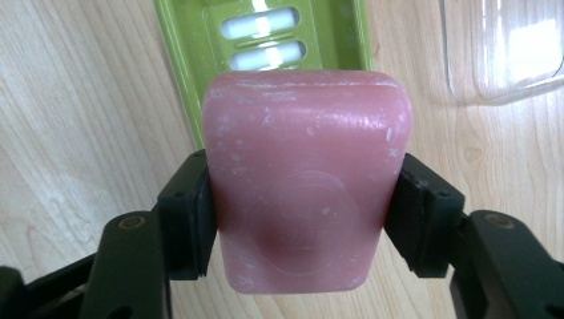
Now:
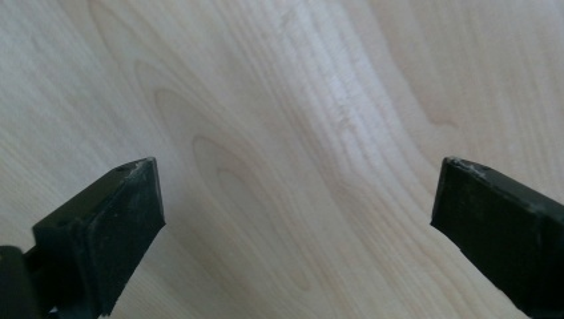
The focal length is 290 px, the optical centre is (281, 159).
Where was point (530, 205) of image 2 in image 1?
on the gripper
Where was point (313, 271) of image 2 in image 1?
out of view
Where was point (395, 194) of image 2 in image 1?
out of view
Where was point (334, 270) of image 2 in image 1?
out of view
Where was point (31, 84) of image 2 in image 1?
out of view
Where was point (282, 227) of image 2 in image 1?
out of view
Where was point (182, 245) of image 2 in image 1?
out of view
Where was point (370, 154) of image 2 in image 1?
out of view
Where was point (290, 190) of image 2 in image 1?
out of view
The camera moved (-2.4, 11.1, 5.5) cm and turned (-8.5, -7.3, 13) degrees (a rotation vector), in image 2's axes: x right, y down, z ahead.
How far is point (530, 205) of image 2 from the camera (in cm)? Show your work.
Match in image 1: it moves with the camera, so can't triangulate
Depth ≈ 6.0 cm
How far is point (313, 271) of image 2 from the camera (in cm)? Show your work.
Match in image 1: out of view, so can't triangulate
Depth ≈ 18.1 cm
